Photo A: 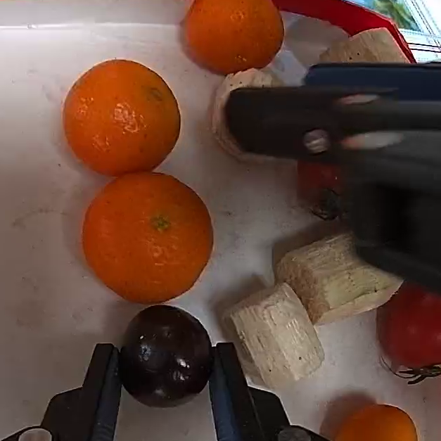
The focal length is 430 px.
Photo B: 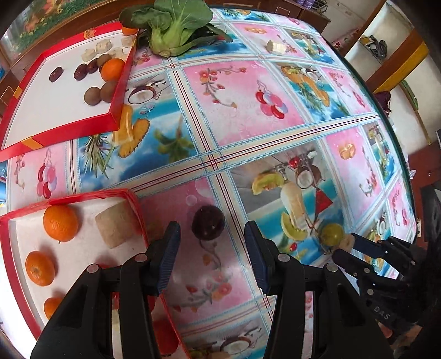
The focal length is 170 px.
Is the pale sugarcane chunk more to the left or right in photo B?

left

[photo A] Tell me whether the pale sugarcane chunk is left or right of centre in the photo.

right

